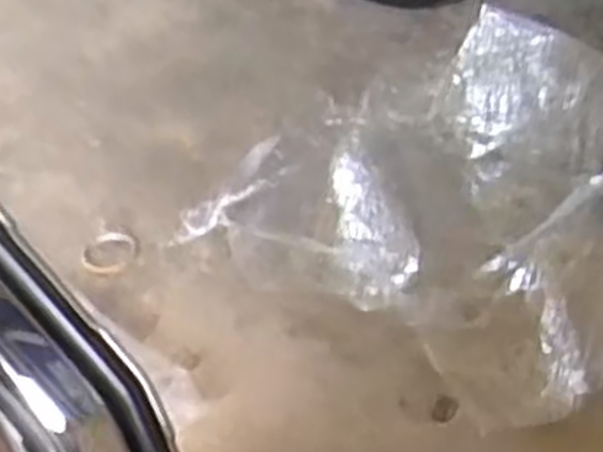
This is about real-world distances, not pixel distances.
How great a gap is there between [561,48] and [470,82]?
0.177 m

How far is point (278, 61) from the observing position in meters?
1.991

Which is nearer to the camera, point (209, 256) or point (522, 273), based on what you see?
point (522, 273)

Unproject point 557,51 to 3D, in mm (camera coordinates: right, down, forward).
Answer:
(388, -265, 1541)

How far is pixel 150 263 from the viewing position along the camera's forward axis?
153.3 cm

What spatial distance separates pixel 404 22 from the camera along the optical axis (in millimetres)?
2013

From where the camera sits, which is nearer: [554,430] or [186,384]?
[554,430]

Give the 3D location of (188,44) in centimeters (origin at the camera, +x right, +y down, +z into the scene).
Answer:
(-22.8, -36.6, 208.5)

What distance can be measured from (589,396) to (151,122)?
0.974 metres

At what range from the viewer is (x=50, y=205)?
1.654 meters

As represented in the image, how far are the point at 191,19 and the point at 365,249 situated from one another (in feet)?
3.093

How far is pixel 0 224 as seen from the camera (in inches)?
11.87

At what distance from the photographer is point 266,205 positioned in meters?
1.502

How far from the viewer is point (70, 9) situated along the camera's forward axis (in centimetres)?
218.6

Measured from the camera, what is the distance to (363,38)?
6.539 ft

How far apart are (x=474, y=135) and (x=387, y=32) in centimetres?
42.2

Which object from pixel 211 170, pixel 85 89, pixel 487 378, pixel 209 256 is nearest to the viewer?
pixel 487 378

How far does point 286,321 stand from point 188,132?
560mm

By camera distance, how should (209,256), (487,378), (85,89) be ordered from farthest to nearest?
(85,89)
(209,256)
(487,378)

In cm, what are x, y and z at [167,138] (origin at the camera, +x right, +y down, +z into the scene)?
(-23.3, -15.2, 180.6)

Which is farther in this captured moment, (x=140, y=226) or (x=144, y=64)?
(x=144, y=64)

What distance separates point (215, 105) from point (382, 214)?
1.740 ft

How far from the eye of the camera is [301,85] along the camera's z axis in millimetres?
1913
